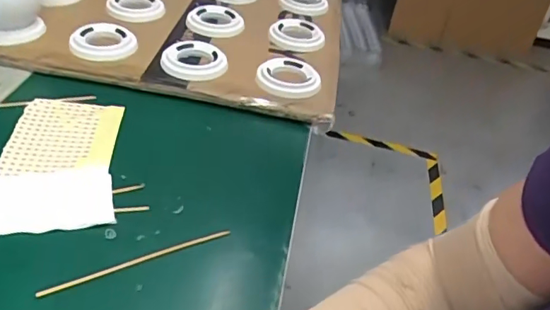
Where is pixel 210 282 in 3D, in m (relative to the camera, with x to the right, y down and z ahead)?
(-0.048, 0.095, 0.391)

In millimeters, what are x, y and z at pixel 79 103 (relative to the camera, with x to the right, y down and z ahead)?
(-197, -52, 527)

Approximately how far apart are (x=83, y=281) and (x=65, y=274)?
15 mm

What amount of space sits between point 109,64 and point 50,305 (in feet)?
0.997

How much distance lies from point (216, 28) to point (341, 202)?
48.05 inches

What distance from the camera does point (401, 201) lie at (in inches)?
77.42

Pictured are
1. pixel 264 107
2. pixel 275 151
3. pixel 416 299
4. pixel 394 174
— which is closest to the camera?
pixel 416 299

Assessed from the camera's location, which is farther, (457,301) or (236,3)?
(236,3)

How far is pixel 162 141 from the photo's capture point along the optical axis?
591mm

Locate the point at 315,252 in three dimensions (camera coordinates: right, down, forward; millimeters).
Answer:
(144, 344, 1848)

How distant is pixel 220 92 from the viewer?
55.6 centimetres

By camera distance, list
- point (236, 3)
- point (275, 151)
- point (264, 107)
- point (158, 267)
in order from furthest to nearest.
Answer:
point (236, 3) → point (275, 151) → point (264, 107) → point (158, 267)

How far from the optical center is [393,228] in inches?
78.49

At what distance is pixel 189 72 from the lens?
1.847 feet

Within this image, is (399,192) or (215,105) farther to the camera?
(399,192)

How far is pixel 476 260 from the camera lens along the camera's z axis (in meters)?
0.359

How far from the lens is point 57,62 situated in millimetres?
564

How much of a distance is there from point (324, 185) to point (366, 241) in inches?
14.55

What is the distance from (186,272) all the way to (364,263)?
1.691 m

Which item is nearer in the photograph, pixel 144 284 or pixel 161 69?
pixel 144 284

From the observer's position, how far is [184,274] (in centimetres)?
38.7

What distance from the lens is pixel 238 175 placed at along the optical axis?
0.658 metres

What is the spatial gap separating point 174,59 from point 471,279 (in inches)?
14.89
